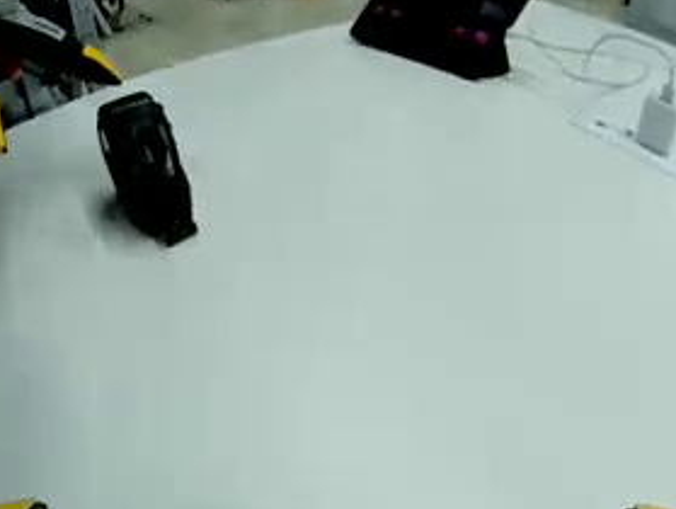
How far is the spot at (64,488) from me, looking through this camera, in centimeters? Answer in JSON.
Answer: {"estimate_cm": 19.6}
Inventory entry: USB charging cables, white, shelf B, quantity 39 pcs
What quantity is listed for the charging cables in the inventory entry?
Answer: 39 pcs
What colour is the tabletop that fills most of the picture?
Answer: The tabletop is white, with a slightly greenish-grey tint.
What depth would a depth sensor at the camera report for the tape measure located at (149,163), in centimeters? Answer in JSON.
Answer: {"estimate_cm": 32.2}
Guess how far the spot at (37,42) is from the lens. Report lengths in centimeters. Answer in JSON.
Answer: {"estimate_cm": 34.1}
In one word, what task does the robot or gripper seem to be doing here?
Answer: Grasping
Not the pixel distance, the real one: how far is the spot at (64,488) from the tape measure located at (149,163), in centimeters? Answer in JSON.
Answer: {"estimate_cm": 21.0}
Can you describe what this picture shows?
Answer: A mostly bare pale table holds an upright black object on the left, with a dark device at the back and a white plug and cable at the upper right.
